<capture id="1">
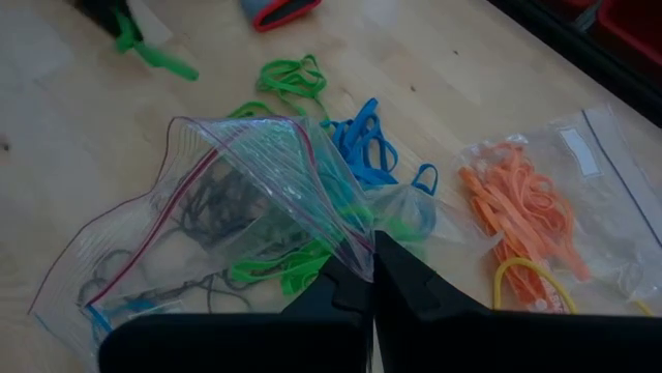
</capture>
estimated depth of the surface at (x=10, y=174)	27.7 cm
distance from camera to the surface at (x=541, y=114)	33.3 cm
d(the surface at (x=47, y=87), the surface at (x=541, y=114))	47.5 cm
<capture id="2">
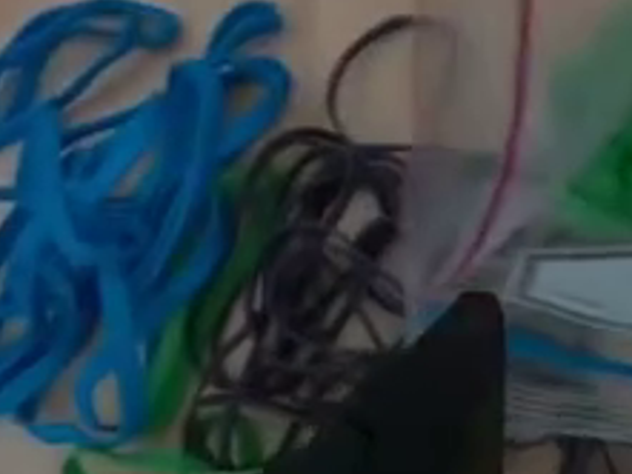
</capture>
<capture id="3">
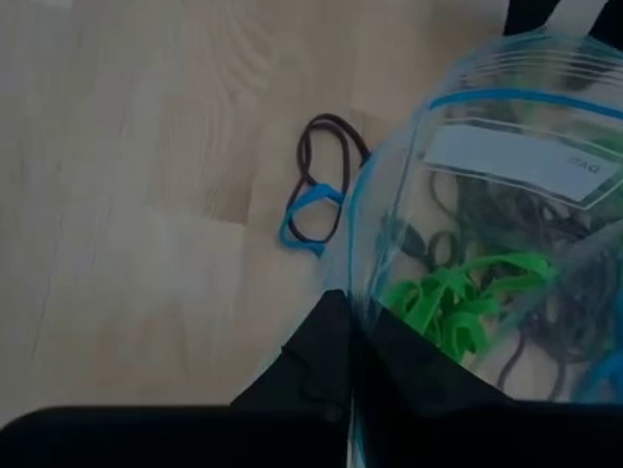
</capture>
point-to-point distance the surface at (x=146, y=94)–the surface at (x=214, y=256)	7.4 cm
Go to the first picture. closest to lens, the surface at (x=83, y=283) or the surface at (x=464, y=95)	The surface at (x=83, y=283)
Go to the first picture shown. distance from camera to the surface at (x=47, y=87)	30.9 cm
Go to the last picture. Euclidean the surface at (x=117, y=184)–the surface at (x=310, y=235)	8.3 cm
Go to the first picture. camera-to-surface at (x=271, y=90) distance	32.2 cm
